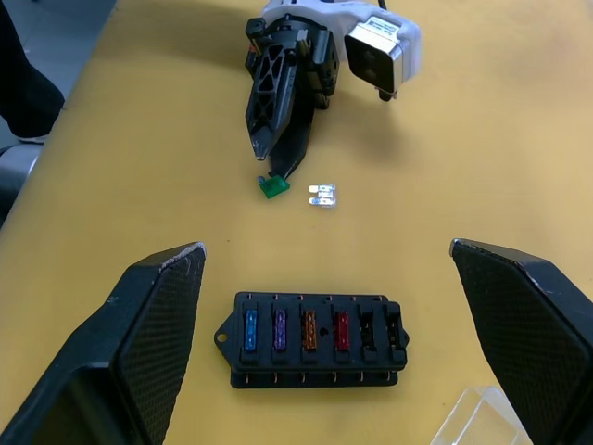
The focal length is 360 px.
**Find the distance between the black fuse box at (315, 338) and the camera. Give it in mm.**
186 mm

**what length is the black fuse box at (315, 338)
Give it in mm.**
104 mm

**What's the grasp width for the black fuse box at (315, 338)? Give it in mm.**
48 mm

